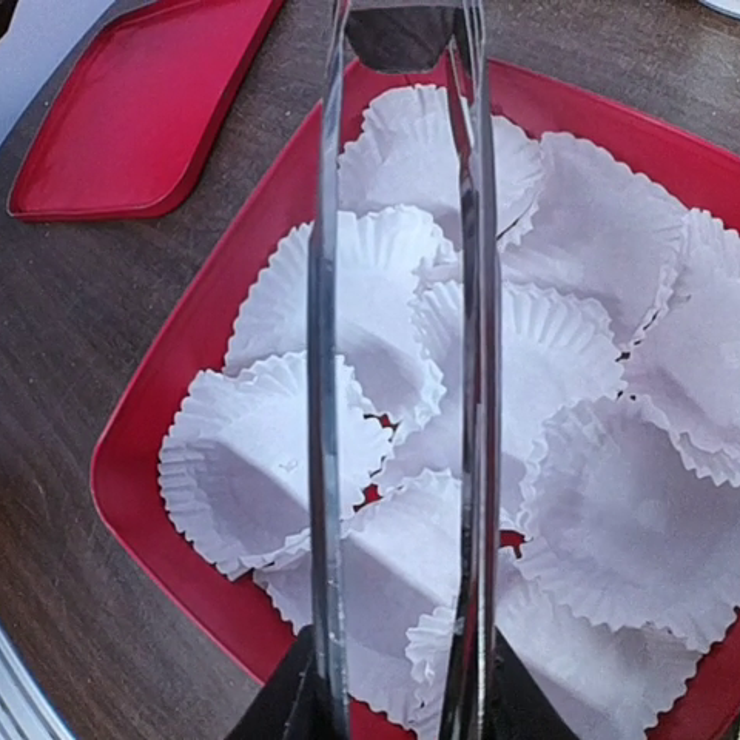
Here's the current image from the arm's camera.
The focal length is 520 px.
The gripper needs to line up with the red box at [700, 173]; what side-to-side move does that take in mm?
87 to the right
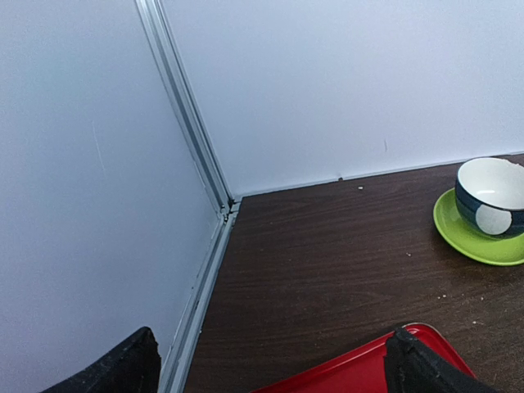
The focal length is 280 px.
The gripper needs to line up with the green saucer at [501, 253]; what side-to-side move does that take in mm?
255 to the right
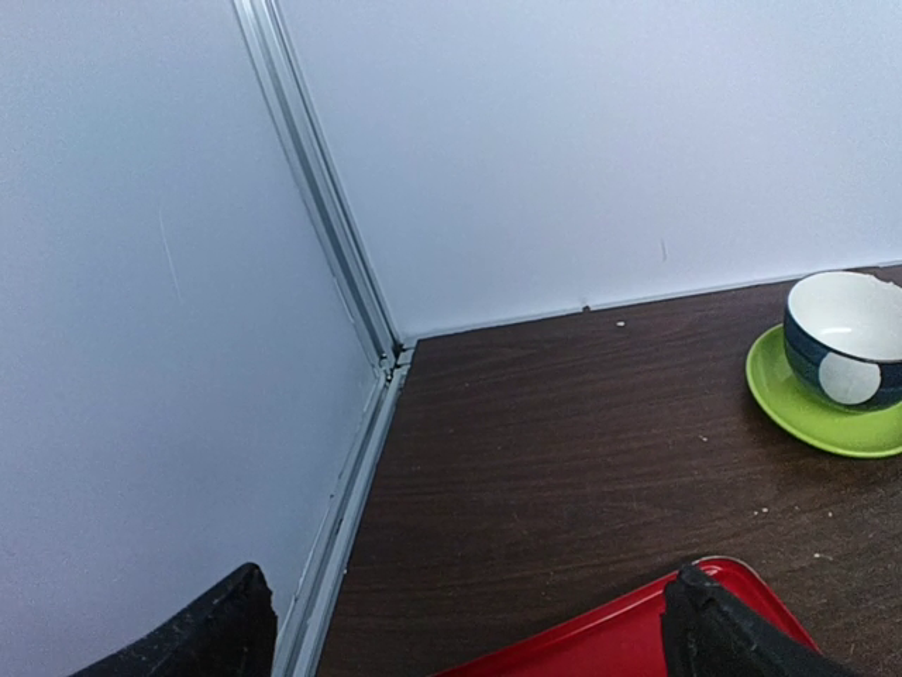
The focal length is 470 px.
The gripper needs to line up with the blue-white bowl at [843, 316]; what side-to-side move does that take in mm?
279 to the right
